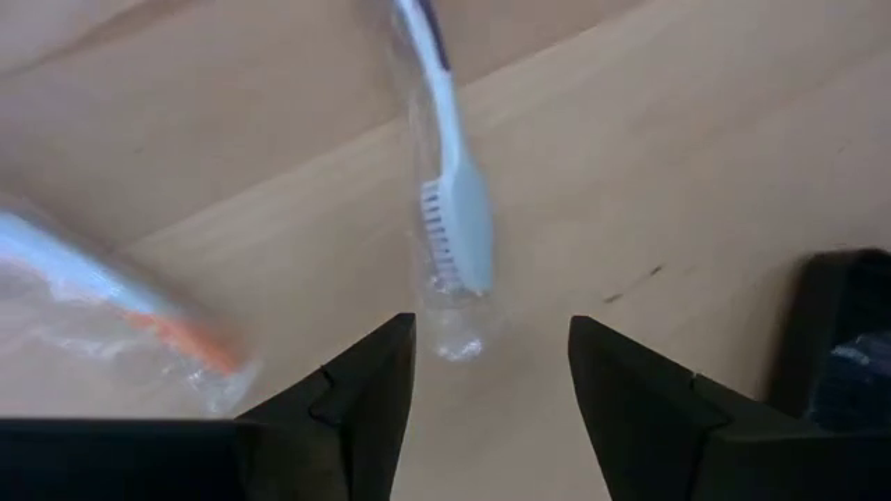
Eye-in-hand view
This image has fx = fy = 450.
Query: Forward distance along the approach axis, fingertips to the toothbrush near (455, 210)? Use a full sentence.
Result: Projected onto the approach axis, the distance from the fingertips to the toothbrush near (455, 210) comes to 23 millimetres.
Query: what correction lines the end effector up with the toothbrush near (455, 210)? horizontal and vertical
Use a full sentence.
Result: Lining up the fingers on the toothbrush near (455, 210) means moving them 9 millimetres left and 25 millimetres up.
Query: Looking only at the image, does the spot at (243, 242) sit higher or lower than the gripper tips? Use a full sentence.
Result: In the image, the spot at (243, 242) appears higher than the gripper tips.
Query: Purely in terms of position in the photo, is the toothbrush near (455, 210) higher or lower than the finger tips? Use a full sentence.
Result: In the photo, the toothbrush near (455, 210) appears higher than the finger tips.
